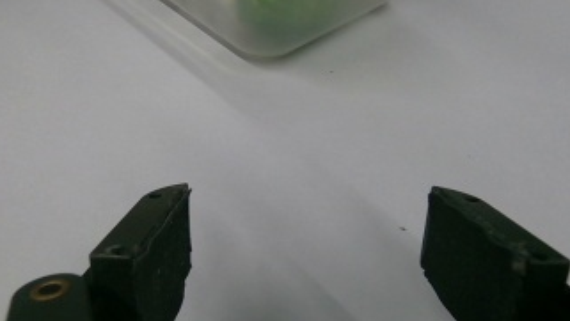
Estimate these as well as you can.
Which one is deeper in the image, point x=109, y=61 or point x=345, y=181?
Answer: point x=109, y=61
Say how much deeper point x=182, y=6 sits than point x=66, y=243.
Answer: ~0.090 metres
Determine the distance from point x=352, y=84 to point x=109, y=61.
Answer: ~0.127 metres
How far is it from point x=489, y=6 over to point x=182, y=6?
Answer: ~0.213 metres
